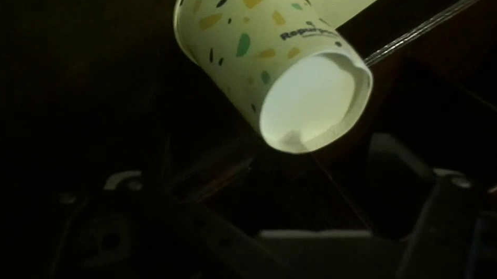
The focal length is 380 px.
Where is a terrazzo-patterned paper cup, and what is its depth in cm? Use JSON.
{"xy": [292, 74], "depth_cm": 17.4}
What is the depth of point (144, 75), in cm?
27.7
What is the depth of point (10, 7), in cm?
22.5
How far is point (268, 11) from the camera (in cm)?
19.8
